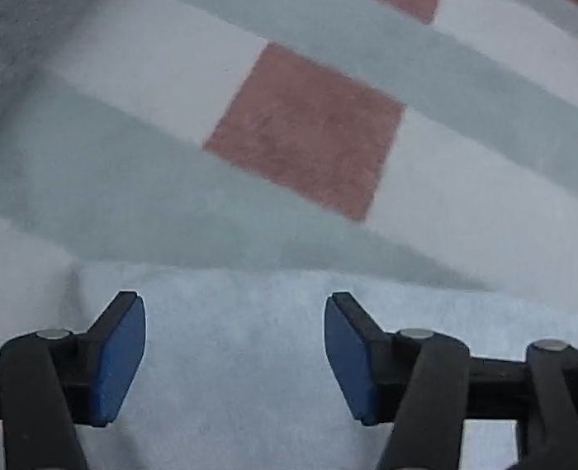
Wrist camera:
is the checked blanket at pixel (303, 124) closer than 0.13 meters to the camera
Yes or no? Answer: No
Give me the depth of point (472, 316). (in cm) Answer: 22.3 centimeters
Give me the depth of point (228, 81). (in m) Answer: 0.245 meters
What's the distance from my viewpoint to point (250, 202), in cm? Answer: 22.1 centimeters
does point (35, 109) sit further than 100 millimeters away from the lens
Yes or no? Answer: Yes
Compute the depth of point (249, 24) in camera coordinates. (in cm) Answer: 26.4 centimeters
